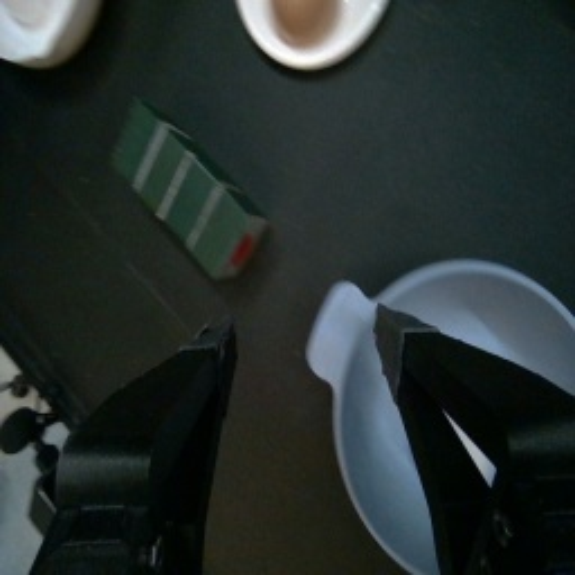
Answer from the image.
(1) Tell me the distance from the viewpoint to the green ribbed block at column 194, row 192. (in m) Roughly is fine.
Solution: 0.22 m
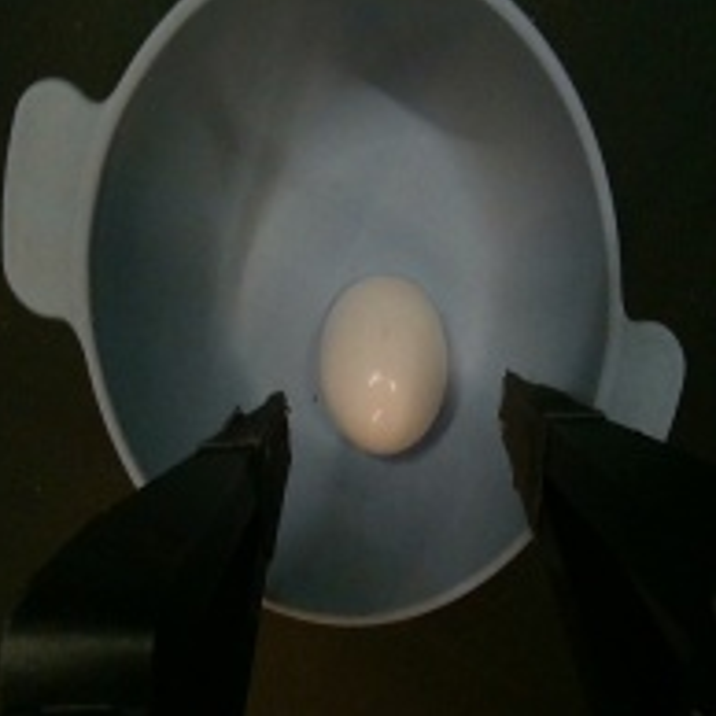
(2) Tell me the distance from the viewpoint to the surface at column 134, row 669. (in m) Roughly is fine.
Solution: 0.07 m
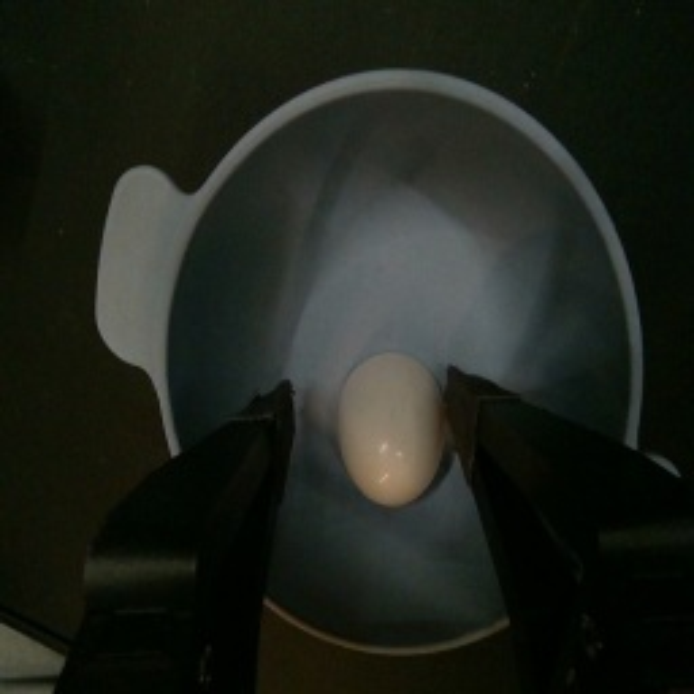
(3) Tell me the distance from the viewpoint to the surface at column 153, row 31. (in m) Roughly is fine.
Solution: 0.14 m
